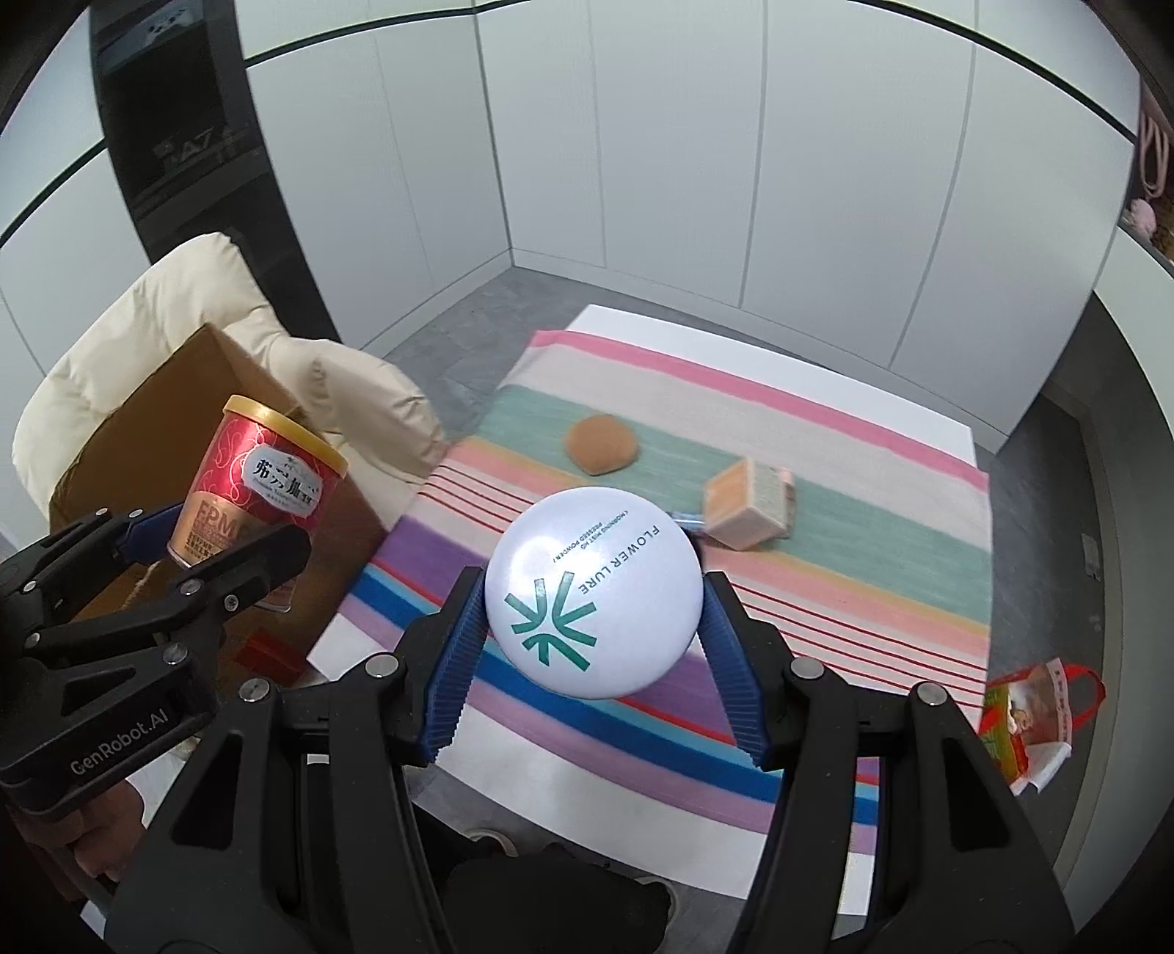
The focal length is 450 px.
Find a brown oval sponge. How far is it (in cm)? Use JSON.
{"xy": [596, 442], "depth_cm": 42.2}
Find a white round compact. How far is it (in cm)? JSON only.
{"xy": [593, 581], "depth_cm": 10.9}
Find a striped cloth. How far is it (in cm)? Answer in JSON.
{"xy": [878, 588], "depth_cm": 32.0}
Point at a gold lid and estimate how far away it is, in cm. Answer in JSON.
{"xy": [242, 405], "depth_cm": 12.0}
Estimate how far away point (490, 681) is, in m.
0.302
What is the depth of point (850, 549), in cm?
34.6
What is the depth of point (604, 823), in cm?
23.2
